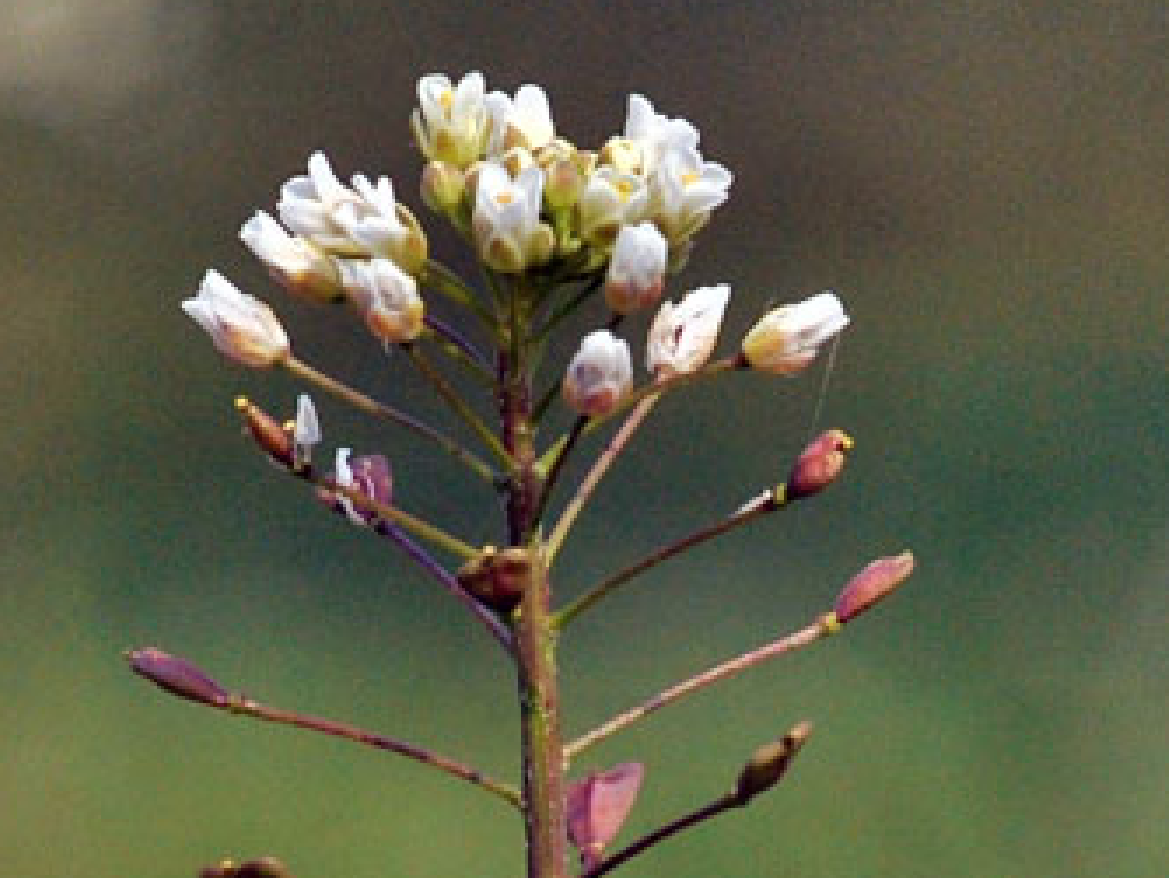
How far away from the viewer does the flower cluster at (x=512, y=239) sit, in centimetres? 14.4 cm or so.
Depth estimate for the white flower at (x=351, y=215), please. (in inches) Depth: 5.8 in.
